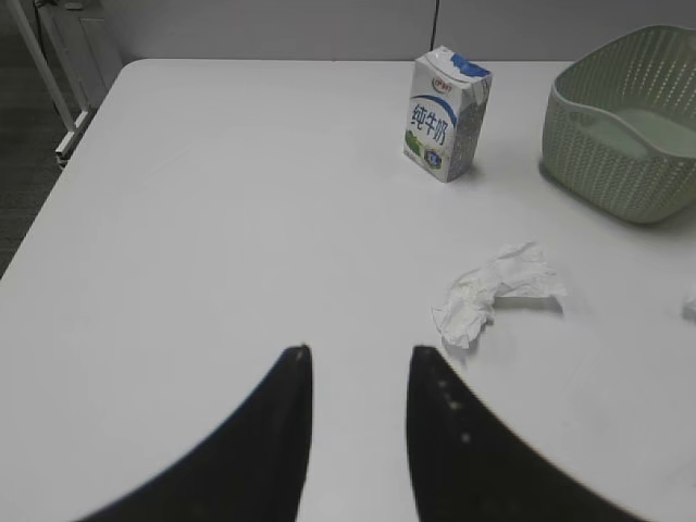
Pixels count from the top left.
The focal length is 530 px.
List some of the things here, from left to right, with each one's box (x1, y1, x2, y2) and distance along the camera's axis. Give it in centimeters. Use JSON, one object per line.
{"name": "white milk carton", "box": [405, 47, 492, 183], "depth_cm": 47.0}
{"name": "crumpled white tissue", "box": [432, 241, 566, 349], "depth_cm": 43.2}
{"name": "green plastic basket", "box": [543, 26, 696, 223], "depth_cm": 43.3}

